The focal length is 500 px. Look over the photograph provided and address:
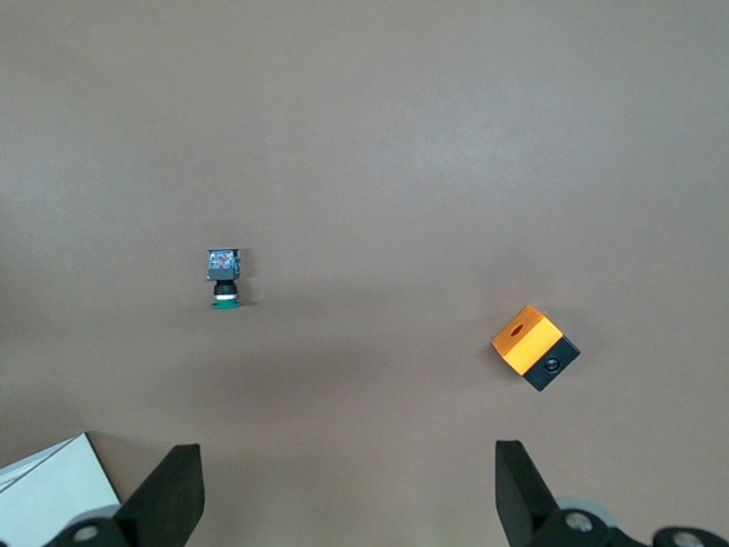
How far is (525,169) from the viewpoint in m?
0.636

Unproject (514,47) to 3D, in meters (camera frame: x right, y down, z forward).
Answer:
(0.188, -0.285, 0.615)

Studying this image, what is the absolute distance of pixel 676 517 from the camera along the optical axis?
69.2cm

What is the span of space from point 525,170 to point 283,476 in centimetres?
54.0

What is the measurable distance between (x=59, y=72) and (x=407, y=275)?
523mm

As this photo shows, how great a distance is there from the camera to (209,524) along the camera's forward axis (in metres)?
0.737

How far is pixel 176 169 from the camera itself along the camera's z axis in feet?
2.179

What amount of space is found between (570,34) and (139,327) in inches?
26.98

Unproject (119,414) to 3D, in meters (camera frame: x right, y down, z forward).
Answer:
(-0.348, 0.201, 0.719)

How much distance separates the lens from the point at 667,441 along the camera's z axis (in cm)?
67.6

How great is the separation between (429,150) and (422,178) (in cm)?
3.7

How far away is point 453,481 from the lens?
0.705 m

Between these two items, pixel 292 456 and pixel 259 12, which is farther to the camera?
pixel 292 456

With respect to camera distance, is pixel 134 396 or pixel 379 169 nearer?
pixel 379 169

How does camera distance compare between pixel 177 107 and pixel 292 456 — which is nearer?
pixel 177 107

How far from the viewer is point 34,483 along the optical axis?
24.03 inches

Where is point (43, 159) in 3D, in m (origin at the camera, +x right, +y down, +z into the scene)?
(-0.427, -0.152, 0.672)

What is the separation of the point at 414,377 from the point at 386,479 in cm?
15.7

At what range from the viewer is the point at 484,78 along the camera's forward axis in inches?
24.52

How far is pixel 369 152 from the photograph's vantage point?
2.116 feet

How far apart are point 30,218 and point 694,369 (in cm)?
92.4
